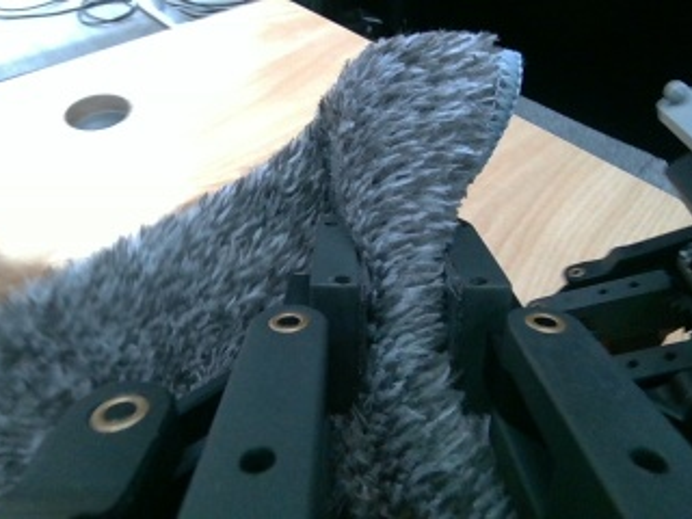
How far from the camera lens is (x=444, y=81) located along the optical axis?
10.2cm

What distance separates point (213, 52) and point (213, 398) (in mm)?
426

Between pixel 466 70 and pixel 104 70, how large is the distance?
0.398 metres

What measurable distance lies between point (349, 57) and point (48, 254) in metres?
0.305

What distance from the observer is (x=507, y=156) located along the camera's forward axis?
0.354 m

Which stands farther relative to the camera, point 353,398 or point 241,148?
point 241,148

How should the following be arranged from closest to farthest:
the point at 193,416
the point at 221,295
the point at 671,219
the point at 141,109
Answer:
the point at 193,416 < the point at 221,295 < the point at 671,219 < the point at 141,109

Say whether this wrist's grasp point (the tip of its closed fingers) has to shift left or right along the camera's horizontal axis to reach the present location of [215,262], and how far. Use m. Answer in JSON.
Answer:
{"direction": "left", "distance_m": 0.043}

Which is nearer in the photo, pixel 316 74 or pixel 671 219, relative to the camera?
pixel 671 219

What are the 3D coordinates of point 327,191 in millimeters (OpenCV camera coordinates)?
(-5, -18, 124)

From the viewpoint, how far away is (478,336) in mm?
84

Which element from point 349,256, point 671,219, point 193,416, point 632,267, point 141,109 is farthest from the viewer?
point 141,109

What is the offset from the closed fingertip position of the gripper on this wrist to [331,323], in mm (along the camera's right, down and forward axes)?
(-11, 16, -22)

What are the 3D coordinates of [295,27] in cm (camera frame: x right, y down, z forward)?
(-5.1, -23.5, 47.5)

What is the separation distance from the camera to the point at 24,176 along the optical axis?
12.40 inches

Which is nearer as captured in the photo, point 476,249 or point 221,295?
point 476,249

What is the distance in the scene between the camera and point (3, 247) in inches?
10.85

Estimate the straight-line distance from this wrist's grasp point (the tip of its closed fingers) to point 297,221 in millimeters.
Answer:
29

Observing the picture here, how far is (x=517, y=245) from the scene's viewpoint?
0.969 ft

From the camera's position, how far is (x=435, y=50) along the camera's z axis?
0.342 ft

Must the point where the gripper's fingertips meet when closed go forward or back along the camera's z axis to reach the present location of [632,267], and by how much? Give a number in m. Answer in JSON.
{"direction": "forward", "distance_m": 0.059}

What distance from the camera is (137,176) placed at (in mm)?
321

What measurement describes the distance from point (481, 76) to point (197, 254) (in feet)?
0.273

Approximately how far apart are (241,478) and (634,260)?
0.543ft

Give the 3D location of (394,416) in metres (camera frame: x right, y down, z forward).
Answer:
(0.009, 0.028, 0.085)

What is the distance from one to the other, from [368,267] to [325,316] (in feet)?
0.053

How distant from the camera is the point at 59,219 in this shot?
29.2cm
